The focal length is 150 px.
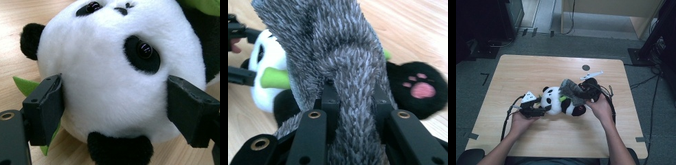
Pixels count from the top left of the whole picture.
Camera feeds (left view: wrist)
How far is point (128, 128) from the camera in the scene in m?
0.08

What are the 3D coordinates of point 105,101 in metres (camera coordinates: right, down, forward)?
(-0.003, 0.011, 0.087)

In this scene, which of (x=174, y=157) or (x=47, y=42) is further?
(x=174, y=157)

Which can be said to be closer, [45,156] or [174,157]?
[45,156]

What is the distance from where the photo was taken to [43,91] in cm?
7.2

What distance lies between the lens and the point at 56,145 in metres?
0.12

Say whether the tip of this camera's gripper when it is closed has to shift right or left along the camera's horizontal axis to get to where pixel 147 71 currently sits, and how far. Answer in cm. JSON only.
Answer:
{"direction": "right", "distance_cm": 2.0}

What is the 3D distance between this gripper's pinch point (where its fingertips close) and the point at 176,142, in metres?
0.10

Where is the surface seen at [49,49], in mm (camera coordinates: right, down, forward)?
(-43, -23, 101)

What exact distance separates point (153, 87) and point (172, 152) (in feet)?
0.33

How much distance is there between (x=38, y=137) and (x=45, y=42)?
6.8 cm

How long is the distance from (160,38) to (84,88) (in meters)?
0.05

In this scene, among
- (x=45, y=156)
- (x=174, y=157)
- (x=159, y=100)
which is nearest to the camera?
(x=159, y=100)

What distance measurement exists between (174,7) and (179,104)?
67 millimetres

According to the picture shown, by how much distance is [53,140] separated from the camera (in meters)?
0.12

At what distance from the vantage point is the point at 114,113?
81 millimetres

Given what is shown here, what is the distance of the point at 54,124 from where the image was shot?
0.08m

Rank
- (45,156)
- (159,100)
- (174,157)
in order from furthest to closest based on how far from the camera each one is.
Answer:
(174,157) > (45,156) > (159,100)

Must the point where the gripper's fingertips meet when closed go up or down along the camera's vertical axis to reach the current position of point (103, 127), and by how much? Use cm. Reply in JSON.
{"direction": "down", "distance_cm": 2.3}

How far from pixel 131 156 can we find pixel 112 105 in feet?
0.09

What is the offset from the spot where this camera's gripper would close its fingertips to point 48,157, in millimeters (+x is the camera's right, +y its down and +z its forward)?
(-49, 58, 3)

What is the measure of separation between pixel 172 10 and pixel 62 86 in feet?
0.28

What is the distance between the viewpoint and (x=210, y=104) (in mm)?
61

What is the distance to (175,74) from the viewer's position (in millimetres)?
88

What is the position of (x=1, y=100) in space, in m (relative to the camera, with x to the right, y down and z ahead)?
(-0.104, 0.017, 0.133)

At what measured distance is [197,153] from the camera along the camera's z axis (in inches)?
6.09

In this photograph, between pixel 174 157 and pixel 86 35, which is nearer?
pixel 86 35
